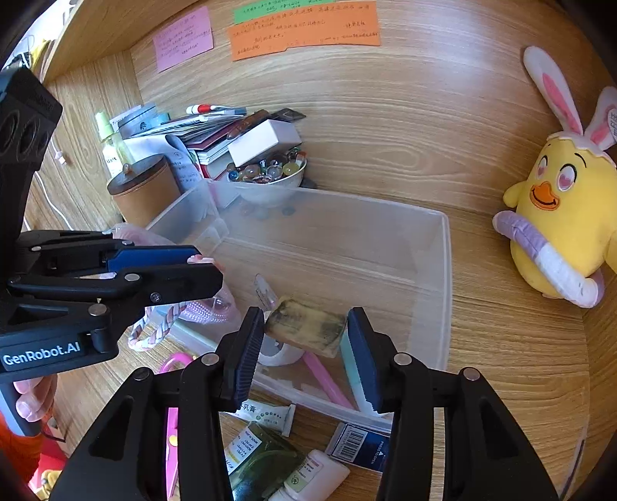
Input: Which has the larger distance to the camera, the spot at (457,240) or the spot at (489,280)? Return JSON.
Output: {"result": "spot at (457,240)"}
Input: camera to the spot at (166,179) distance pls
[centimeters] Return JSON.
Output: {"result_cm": 25.6}
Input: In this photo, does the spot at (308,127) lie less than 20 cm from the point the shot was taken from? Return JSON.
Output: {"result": false}
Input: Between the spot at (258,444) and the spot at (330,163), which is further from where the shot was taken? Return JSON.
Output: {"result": "spot at (330,163)"}
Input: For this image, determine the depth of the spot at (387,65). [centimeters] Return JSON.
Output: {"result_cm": 20.0}
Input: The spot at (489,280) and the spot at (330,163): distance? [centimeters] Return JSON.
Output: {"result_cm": 26.0}
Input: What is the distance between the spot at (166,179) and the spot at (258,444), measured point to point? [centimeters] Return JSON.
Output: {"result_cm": 29.5}
